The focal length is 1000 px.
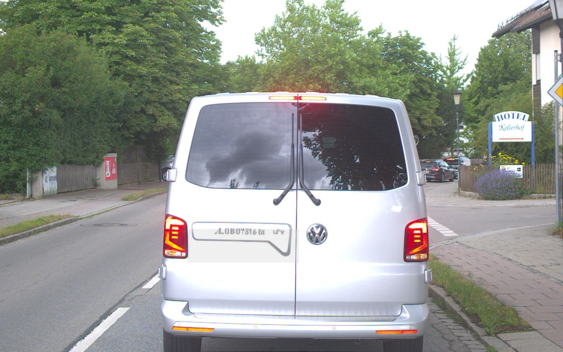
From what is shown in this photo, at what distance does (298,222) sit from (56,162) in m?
28.7

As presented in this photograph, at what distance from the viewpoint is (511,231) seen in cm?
1957

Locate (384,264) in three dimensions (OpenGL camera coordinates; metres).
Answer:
(0.67, -0.58, -6.44)

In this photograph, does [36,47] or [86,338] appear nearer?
[86,338]

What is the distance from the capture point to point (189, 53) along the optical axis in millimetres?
46095

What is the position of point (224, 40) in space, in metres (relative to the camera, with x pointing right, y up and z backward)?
(-2.63, 6.23, -47.67)

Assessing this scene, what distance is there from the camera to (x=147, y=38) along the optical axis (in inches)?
1754

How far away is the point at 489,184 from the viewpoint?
107ft

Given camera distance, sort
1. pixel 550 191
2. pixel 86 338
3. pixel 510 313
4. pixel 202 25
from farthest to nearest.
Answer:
pixel 202 25 → pixel 550 191 → pixel 510 313 → pixel 86 338

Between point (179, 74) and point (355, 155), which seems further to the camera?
point (179, 74)

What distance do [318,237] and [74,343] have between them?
2882mm

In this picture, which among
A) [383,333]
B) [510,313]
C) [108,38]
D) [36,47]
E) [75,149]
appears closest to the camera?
[383,333]

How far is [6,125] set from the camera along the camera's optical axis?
32985 mm

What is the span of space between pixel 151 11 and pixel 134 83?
3.95 meters

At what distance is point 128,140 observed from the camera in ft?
149

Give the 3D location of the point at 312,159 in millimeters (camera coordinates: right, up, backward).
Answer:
(215, 86, -6514)

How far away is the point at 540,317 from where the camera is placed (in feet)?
30.6

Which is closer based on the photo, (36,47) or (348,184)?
(348,184)

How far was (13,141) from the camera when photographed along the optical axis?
32987 mm

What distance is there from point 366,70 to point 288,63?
630 centimetres

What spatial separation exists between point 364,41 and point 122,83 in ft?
136

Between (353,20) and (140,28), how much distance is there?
37.1m

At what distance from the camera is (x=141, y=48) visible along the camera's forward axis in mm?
46162
